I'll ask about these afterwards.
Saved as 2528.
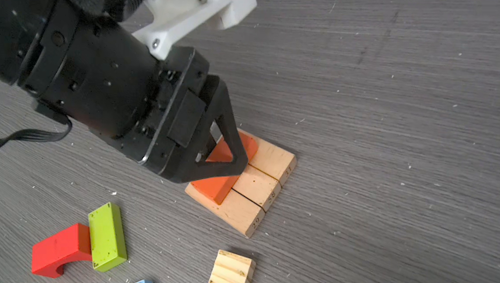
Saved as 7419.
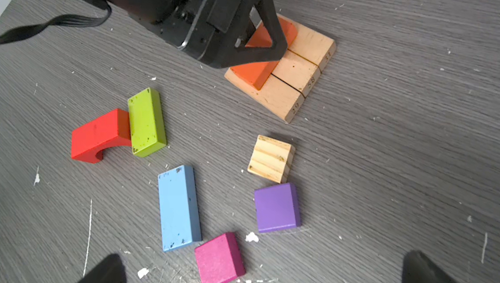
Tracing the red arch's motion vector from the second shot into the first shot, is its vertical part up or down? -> down
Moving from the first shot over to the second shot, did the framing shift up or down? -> down
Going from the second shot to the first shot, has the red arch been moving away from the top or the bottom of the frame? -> the top
